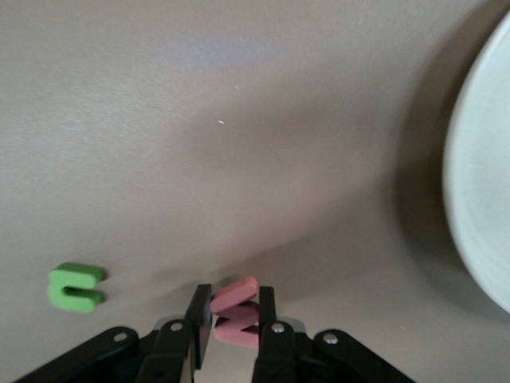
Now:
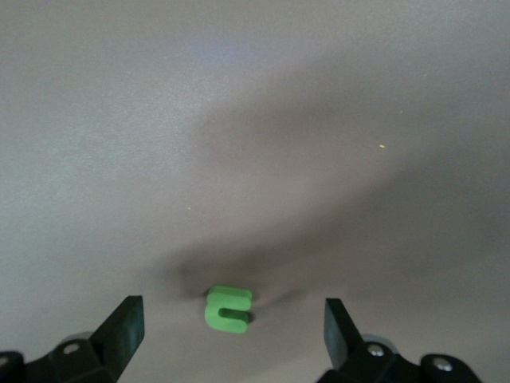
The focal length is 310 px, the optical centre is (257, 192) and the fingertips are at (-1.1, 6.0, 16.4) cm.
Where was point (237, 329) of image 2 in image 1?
[83, 308]
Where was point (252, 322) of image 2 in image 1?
[103, 303]
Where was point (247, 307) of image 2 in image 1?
[91, 286]
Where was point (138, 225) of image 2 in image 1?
out of view
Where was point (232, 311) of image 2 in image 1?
[79, 290]
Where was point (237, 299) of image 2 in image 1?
[82, 277]
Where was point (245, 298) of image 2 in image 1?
[89, 277]
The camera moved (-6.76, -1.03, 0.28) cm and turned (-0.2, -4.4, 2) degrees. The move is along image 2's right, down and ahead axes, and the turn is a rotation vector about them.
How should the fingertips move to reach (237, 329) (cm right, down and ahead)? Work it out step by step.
Same point in image 1: (83, 308)
Lens distortion: small
With the camera's turn undone = (83, 308) rotated by (0.2, 4.4, -2) degrees = (117, 308)
Shift in x = 117 − 237 = -120 px
Pixels from centre = 117 − 257 = -140 px
Depth = (focal length × move right − pixels from centre × move ahead) ÷ shift = (310 × (-6.76) − (-140) × 0.28) ÷ (-120) = (-2095.6 − (-39.2)) ÷ (-120) = -2056.4 ÷ (-120) = 17.1 cm
Right of the camera = (x − centre x) × depth ÷ focal length = (237 − 257) × 17.1 ÷ 310 = -1.1 cm
Down from the camera = (y − centre y) × depth ÷ focal length = (329 − 192) × 17.1 ÷ 310 = 7.6 cm
Offset = (right, down, depth) − fingertips = (-1.1, 7.6, 17.1) − (-1.1, 6.0, 16.4) = (0.0, 1.6, 0.7) cm
Would the fingertips close on that exact spot? maybe
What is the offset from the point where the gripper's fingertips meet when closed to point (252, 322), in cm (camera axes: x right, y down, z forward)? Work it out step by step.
Same point in image 1: (103, 303)
Lens distortion: small
With the camera's turn undone = (103, 303) rotated by (0.2, 4.4, -2) degrees = (136, 303)
Shift in x = 136 − 252 = -116 px
Pixels from centre = 136 − 257 = -121 px
Depth = (focal length × move right − pixels from centre × move ahead) ÷ shift = (310 × (-6.76) − (-121) × 0.28) ÷ (-116) = (-2095.6 − (-33.88)) ÷ (-116) = -2061.72 ÷ (-116) = 17.8 cm
Right of the camera = (x − centre x) × depth ÷ focal length = (252 − 257) × 17.8 ÷ 310 = -0.3 cm
Down from the camera = (y − centre y) × depth ÷ focal length = (322 − 192) × 17.8 ÷ 310 = 7.5 cm
Offset = (right, down, depth) − fingertips = (-0.3, 7.5, 17.8) − (-1.1, 6.0, 16.4) = (0.8, 1.5, 1.4) cm
Would the fingertips close on that exact spot? maybe
